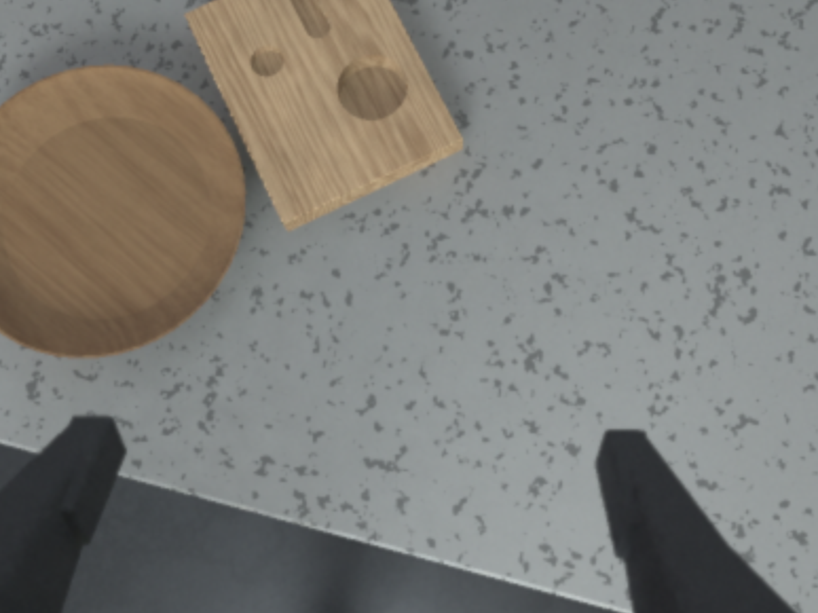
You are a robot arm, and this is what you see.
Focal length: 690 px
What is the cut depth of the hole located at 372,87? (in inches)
0.4
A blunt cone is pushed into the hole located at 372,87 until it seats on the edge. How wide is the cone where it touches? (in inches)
1.4
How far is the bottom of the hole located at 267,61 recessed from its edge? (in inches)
0.2
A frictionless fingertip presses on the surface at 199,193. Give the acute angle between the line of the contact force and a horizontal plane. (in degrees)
88
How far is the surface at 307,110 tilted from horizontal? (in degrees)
0
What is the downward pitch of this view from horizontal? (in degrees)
77
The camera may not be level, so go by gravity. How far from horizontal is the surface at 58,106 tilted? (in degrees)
26
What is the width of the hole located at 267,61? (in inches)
0.7
